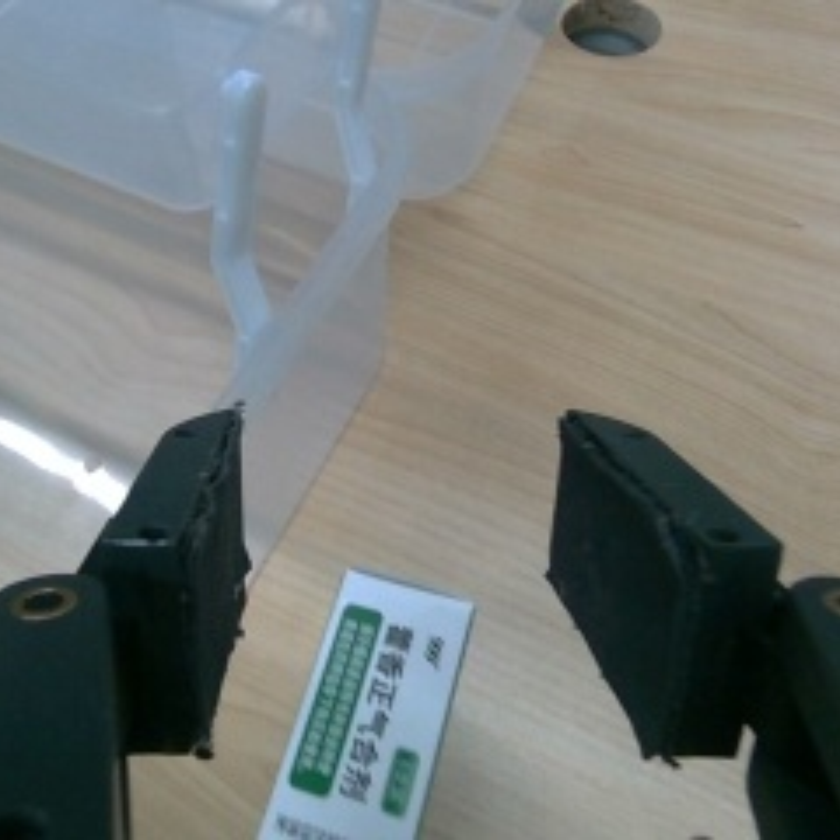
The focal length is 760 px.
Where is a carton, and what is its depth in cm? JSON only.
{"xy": [376, 712], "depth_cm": 14.4}
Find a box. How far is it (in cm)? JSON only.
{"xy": [29, 264], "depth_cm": 32.8}
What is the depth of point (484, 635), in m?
0.242
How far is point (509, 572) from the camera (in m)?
0.251
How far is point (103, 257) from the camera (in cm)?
32.8
